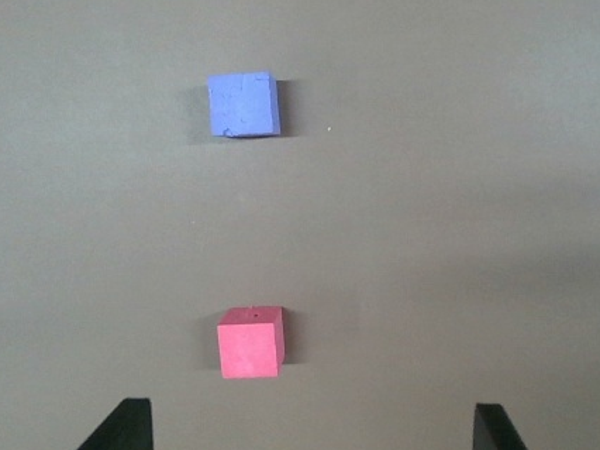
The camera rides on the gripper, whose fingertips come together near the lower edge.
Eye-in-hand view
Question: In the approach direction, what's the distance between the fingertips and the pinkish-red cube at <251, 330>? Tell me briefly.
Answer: The pinkish-red cube at <251, 330>: 0.400 meters.

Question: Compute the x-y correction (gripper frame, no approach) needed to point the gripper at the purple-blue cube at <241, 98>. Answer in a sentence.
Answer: Correction is 0.095 meters left and 0.156 meters up.

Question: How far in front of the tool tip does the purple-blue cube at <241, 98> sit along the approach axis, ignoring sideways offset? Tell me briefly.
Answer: Something like 0.387 meters.

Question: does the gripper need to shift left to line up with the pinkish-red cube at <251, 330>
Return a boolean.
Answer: true

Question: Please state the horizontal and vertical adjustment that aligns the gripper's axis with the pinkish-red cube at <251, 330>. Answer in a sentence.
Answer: It's 0.091 meters left and 0.081 meters down.

